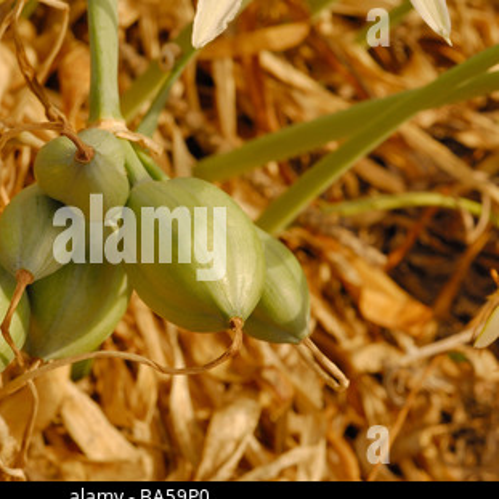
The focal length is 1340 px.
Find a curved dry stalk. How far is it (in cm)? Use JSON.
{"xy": [130, 357], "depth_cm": 31.8}
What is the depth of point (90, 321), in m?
0.33
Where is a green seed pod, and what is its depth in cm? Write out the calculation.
Position in the image: (191, 259)
Edges: (158, 182), (228, 328)
Size in pixels = sqrt((228 - 158)^2 + (328 - 182)^2) = 162 px
Real size: about 3.7 cm
Distance = focal length * real size / size in pixels = 1340 * 3.7 / 162 = 30.6 cm
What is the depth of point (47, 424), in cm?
42.3
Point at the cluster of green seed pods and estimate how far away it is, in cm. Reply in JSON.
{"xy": [95, 296], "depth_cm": 32.4}
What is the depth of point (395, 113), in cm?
39.7
